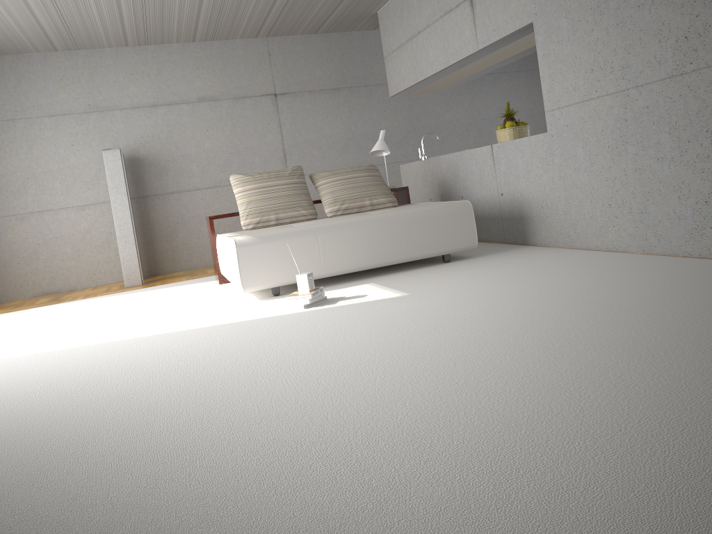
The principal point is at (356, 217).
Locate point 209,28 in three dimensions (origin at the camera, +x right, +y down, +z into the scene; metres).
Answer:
(-1.93, -2.49, 8.10)

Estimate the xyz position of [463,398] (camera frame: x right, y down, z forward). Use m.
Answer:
(0.37, 0.62, 2.12)

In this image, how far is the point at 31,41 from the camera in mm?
7520

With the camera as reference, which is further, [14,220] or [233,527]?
[14,220]

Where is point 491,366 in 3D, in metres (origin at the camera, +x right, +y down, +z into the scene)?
(0.53, 0.59, 2.41)

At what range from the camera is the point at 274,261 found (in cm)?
493

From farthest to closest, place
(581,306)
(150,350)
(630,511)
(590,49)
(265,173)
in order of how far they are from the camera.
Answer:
(265,173) → (590,49) → (150,350) → (581,306) → (630,511)

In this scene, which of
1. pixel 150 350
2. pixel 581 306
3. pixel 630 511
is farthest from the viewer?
pixel 150 350

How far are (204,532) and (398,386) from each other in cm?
102

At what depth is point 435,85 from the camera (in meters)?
8.02

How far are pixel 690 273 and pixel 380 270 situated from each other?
271 centimetres

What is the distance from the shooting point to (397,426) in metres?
1.96

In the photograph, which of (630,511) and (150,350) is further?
(150,350)

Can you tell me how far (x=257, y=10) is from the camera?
7618 mm

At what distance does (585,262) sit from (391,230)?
1.58 metres

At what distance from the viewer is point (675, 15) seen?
12.7 feet

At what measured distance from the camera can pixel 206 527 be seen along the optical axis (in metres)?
1.51

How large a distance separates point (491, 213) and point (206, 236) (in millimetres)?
4184

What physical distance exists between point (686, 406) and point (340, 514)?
1.06 metres

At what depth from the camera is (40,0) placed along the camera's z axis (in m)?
6.26

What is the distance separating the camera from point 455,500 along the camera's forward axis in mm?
1461

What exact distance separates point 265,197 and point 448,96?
460 centimetres
